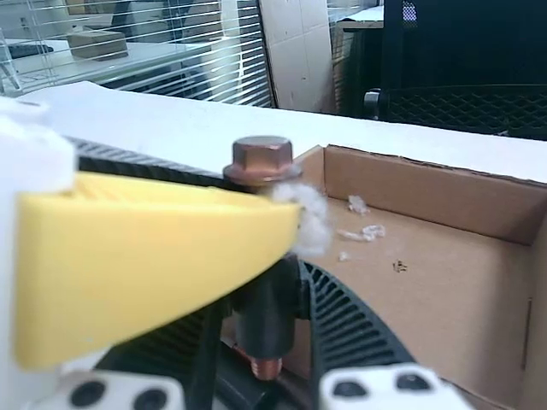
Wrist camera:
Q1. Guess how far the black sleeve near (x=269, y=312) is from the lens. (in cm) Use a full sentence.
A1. The estimated depth of the black sleeve near (x=269, y=312) from the camera is 11.8 cm.

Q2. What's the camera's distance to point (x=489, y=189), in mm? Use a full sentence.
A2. Relative to the camera, point (x=489, y=189) sits at a depth of 270 mm.

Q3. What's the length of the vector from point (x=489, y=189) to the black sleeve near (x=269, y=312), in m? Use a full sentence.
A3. The black sleeve near (x=269, y=312) lies at a distance from point (x=489, y=189) of about 0.217 m.

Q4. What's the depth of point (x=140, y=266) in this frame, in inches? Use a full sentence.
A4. Relative to the camera, point (x=140, y=266) sits at a depth of 2.7 in.

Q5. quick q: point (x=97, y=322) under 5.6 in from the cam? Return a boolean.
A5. true

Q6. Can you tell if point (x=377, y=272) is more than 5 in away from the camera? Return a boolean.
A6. true

